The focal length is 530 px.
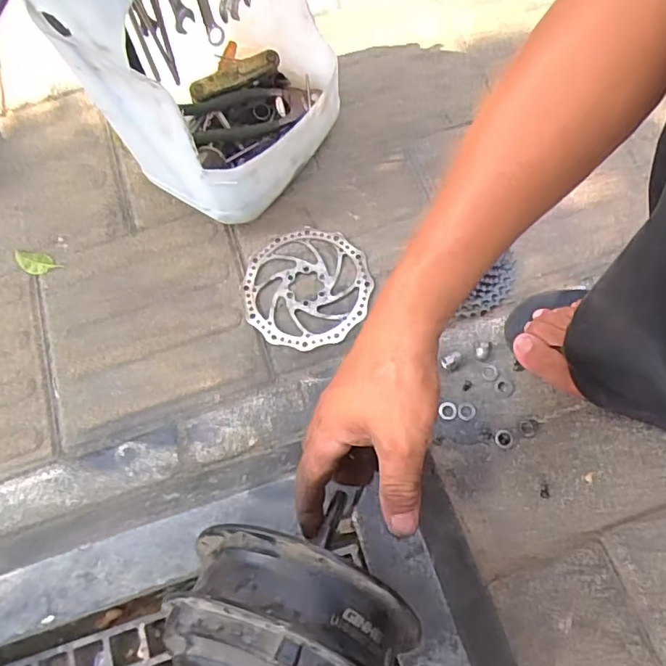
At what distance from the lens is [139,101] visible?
1.568 ft

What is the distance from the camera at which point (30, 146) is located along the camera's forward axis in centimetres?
69.7

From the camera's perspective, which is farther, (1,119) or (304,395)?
(1,119)

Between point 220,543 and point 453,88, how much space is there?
2.057 feet

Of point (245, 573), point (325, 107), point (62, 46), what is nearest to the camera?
point (245, 573)

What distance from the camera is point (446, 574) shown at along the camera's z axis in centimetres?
48.4

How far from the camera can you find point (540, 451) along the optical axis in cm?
55.3

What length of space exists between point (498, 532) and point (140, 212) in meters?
0.56

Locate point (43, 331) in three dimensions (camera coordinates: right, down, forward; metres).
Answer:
(-0.340, -0.001, 0.622)

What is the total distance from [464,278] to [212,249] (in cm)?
40.0

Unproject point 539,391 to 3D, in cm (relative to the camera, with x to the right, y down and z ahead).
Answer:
(22.2, 6.3, 57.2)

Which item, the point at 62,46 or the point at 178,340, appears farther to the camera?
the point at 178,340

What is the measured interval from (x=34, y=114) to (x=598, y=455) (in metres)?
0.81

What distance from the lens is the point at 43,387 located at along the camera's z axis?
1.965ft

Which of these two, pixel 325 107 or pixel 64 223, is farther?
pixel 64 223

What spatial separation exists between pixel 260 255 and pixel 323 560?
0.42 m

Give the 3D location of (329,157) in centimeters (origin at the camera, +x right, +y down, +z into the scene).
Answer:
(-0.5, -22.5, 67.8)

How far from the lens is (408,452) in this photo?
0.33 metres

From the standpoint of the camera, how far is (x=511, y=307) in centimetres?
60.2

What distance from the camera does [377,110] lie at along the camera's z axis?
0.69 meters

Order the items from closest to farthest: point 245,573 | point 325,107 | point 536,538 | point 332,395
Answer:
point 245,573, point 332,395, point 536,538, point 325,107

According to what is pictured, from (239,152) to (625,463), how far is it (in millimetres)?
560

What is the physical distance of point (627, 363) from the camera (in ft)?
1.40
